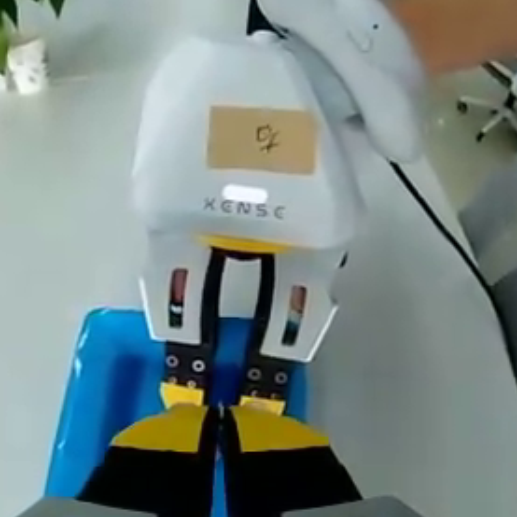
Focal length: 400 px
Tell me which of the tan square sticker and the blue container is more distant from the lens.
blue container

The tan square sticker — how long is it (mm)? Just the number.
25

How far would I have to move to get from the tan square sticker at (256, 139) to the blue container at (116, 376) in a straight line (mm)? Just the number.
195

